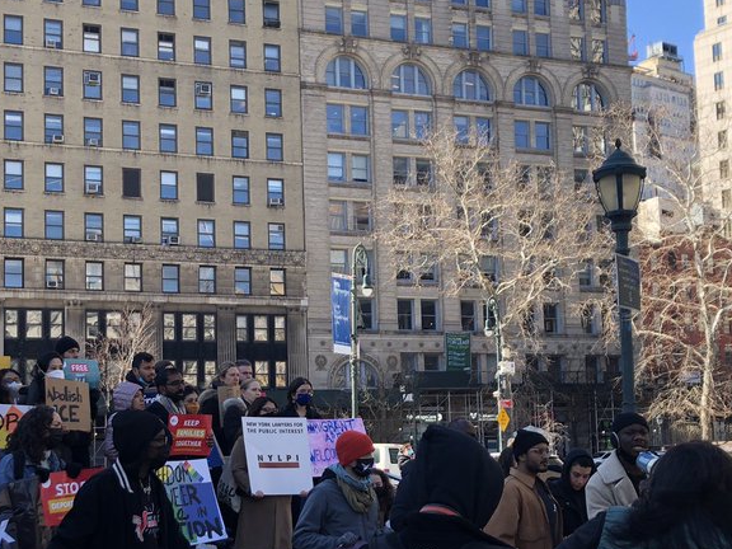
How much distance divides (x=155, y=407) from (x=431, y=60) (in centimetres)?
6545

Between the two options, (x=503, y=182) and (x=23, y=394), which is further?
(x=503, y=182)

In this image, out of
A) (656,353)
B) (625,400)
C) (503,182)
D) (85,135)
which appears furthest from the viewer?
(85,135)

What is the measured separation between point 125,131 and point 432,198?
2202cm

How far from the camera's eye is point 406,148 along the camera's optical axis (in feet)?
240

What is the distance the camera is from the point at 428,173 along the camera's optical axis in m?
72.2

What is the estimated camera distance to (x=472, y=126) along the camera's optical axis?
73.0 m

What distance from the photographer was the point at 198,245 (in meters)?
68.2

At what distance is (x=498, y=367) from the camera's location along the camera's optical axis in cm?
3849

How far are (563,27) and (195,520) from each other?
244 feet

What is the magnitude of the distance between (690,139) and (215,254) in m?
29.5

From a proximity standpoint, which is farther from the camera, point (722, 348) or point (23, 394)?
point (722, 348)

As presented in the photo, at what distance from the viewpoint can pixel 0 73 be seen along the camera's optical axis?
213 ft

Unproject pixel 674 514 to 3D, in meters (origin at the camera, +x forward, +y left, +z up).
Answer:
(3.55, -0.99, -0.77)

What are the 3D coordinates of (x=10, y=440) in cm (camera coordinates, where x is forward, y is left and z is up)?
(802, 264, -123)

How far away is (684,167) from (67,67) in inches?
1482

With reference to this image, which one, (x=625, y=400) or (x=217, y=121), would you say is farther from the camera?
(x=217, y=121)

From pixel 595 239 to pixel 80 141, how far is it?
102 feet

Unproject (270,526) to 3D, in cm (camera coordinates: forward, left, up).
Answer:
(983, 87, -228)

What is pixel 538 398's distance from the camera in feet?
219

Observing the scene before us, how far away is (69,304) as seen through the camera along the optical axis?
210 ft

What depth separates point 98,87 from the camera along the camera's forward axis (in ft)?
221

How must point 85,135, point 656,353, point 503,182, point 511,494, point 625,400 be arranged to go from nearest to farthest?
point 511,494 < point 625,400 < point 656,353 < point 503,182 < point 85,135
